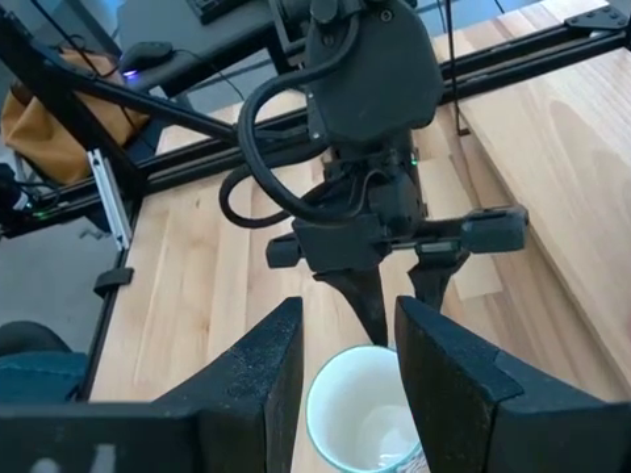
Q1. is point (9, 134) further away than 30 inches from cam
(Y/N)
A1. Y

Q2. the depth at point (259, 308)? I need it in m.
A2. 0.490 meters

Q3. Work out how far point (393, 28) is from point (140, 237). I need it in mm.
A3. 545 millimeters

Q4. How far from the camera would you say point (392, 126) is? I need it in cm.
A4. 20.6 centimeters

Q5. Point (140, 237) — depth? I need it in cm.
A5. 63.9 centimeters

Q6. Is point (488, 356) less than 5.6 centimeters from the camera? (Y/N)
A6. N

